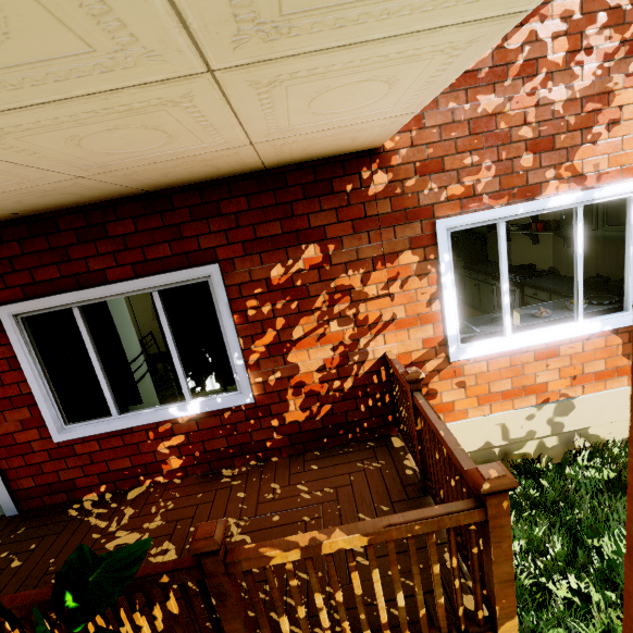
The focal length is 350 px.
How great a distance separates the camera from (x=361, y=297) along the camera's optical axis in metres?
3.30

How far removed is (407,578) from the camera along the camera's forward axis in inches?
90.5

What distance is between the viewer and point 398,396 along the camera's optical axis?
10.9 feet

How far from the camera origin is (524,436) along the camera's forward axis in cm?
381

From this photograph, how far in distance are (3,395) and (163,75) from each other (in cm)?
375

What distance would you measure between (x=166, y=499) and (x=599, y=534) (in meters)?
3.94

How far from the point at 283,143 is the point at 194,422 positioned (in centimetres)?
276

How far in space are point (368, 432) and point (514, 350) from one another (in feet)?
5.62

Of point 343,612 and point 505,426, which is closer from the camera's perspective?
point 343,612

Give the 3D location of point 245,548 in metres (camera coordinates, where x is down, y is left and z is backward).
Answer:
(1.07, 0.33, -1.64)

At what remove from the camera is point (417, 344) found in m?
3.45

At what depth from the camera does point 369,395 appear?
3.57 meters

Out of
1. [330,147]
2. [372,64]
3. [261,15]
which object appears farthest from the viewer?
[330,147]

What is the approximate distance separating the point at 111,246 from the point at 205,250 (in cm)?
81

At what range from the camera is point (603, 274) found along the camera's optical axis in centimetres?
434

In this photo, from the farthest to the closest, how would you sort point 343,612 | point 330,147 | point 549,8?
1. point 549,8
2. point 330,147
3. point 343,612

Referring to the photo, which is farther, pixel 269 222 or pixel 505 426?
pixel 505 426

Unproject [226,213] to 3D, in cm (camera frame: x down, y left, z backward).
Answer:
(-91, 78, -303)

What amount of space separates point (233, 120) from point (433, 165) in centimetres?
211

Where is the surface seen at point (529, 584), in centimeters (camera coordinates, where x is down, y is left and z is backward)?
(213, -170, -284)

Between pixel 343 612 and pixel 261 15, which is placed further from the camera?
pixel 343 612

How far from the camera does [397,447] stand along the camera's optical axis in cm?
350

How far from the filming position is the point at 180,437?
3578 millimetres
